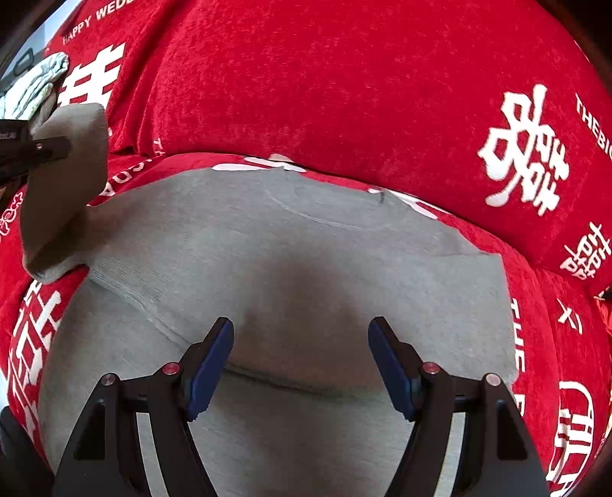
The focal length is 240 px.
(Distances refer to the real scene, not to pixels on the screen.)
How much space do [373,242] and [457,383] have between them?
6.59 inches

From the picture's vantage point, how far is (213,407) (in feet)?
0.385

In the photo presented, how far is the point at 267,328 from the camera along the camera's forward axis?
155 mm

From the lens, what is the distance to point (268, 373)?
0.134 metres

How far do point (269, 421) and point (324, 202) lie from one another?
218 millimetres

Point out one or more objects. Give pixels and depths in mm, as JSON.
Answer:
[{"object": "red cover", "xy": [344, 88], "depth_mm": 204}, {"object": "grey garment", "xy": [291, 268], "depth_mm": 190}]

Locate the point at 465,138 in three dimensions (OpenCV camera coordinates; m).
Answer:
(0.192, -0.143, 0.195)

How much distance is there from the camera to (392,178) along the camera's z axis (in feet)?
0.918

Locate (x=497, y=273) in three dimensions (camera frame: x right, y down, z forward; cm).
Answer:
(22.0, 1.4, 19.4)

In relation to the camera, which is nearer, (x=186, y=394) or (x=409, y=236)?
(x=186, y=394)

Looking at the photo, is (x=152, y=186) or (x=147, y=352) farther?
(x=152, y=186)

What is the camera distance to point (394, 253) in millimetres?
213

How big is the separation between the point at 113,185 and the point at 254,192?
0.272m

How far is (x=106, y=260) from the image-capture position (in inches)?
6.54

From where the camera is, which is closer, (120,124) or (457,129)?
(457,129)

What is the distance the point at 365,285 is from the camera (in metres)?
0.186

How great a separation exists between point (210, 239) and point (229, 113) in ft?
0.607

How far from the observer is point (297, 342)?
0.494ft
